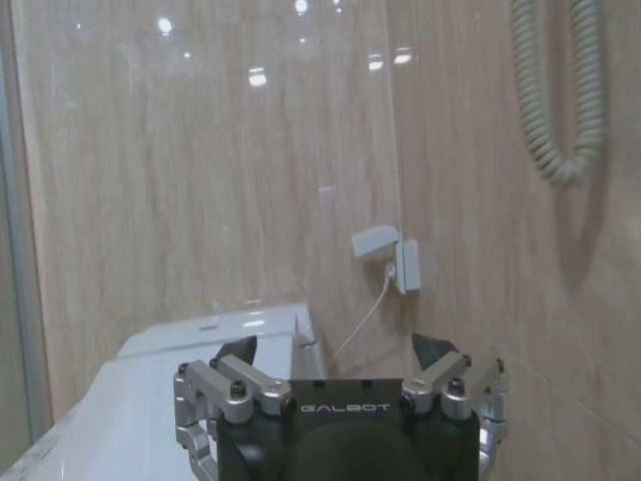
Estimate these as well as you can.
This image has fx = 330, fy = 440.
closer to camera: the spot at pixel column 553, row 112 or the spot at pixel column 100, row 128?
A. the spot at pixel column 100, row 128
B. the spot at pixel column 553, row 112
Answer: B
How far off is the spot at pixel column 396, row 150 from whoever took this picture?
A. 59.0 centimeters
B. 94.3 centimeters
Answer: B
How far from the camera would you say the spot at pixel column 140, row 263 is?
A. 66.5 centimeters
B. 95.6 centimeters
C. 32.2 centimeters
D. 46.3 centimeters
Answer: B
How far off is the spot at pixel column 568, row 455 from the spot at pixel column 553, row 112?
A. 14.0 centimeters
B. 45.7 centimeters
C. 25.3 centimeters
D. 7.8 centimeters
Answer: C
What depth does the camera see the spot at pixel column 118, row 80 at?
A. 208.6 centimeters
B. 96.7 centimeters
Answer: B
Is the spot at pixel column 300, row 210 more remote from the camera than the spot at pixel column 568, row 455?
A. Yes
B. No
Answer: A
